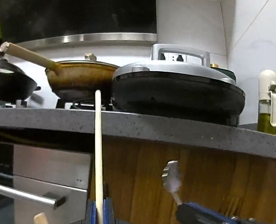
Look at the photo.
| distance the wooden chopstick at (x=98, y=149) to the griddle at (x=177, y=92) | 21.9 cm |
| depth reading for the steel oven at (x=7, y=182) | 41.1 cm |
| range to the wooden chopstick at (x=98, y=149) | 15.3 cm |
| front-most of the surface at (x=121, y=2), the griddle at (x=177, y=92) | the griddle at (x=177, y=92) |
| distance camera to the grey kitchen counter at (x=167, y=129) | 35.8 cm |
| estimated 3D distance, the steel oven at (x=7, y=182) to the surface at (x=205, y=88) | 48.8 cm |
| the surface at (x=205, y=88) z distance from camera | 33.2 cm |
